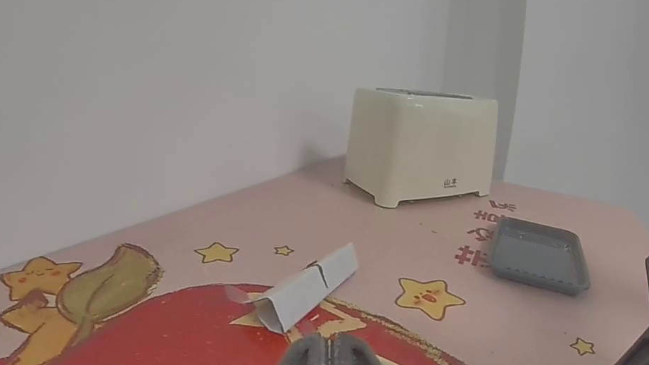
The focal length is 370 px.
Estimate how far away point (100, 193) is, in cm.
32.4
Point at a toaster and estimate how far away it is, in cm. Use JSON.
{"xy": [418, 144], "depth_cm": 47.0}
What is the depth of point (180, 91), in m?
0.39
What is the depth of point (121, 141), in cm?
33.7
